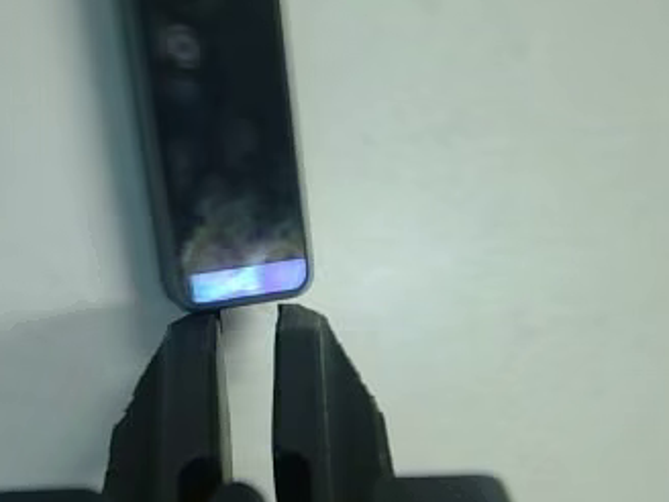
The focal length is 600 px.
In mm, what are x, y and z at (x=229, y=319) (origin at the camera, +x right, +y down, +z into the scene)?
(-22, 14, 124)

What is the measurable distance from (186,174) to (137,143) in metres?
0.02

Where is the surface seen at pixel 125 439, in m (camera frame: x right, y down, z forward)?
(-0.028, 0.025, 0.076)

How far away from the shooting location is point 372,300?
139 millimetres

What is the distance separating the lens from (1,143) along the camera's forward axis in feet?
0.34

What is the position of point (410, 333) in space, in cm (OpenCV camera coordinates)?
(1.8, 1.9, 14.3)

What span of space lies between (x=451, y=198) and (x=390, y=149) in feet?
0.06

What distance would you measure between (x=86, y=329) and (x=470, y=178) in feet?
0.31

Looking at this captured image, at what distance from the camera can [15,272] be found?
105mm

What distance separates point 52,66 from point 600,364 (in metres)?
0.15

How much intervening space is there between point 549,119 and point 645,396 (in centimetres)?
8.3

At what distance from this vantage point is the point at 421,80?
144 millimetres

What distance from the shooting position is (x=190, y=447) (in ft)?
0.24

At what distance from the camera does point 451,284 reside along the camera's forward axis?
149 millimetres

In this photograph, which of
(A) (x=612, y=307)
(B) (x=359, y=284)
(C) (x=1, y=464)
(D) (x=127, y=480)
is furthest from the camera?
(A) (x=612, y=307)

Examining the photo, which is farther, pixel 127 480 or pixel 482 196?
pixel 482 196

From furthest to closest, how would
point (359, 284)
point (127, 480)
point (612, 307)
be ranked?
point (612, 307) → point (359, 284) → point (127, 480)

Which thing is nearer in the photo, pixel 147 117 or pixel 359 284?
pixel 147 117

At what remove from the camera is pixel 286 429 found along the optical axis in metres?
0.08

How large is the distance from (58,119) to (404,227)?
2.99 inches

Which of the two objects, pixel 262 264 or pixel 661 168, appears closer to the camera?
pixel 262 264

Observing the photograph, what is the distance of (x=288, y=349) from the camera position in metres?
0.09

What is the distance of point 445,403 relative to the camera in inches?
5.83
